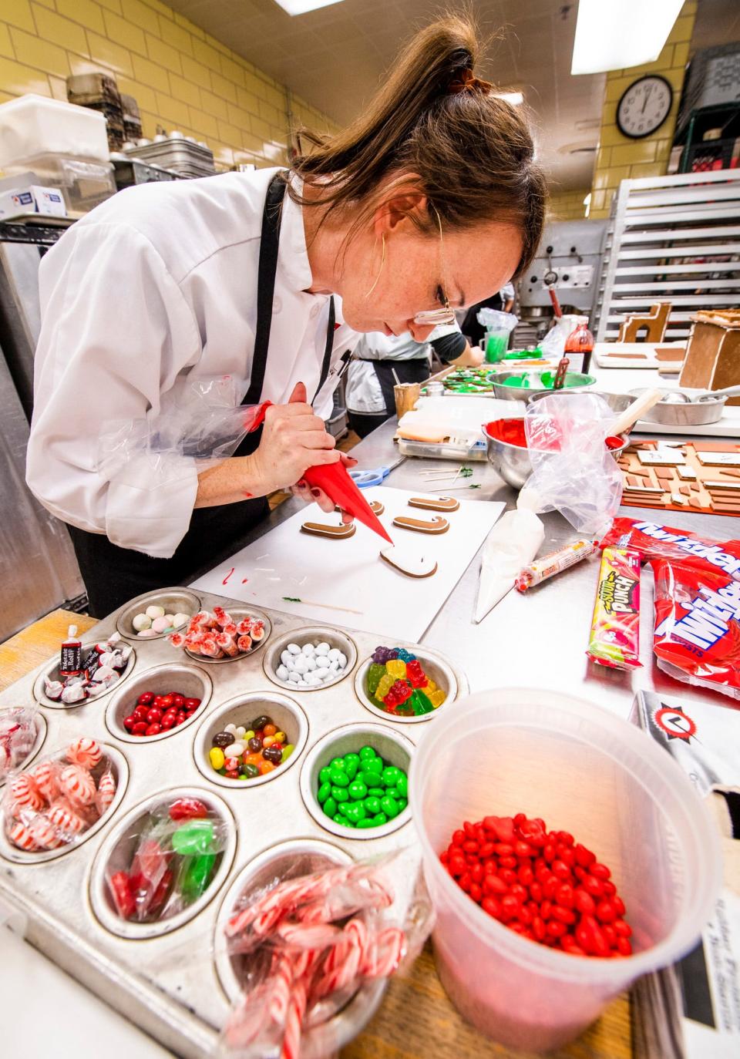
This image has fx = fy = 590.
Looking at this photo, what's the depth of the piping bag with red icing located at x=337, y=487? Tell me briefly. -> About 56.8 centimetres.
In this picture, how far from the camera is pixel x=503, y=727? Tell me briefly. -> Around 35.0 centimetres.
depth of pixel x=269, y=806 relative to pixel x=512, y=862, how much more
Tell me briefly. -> Something like 6.2 centimetres.
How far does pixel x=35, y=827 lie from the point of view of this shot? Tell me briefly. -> Maybe 35.2 centimetres.
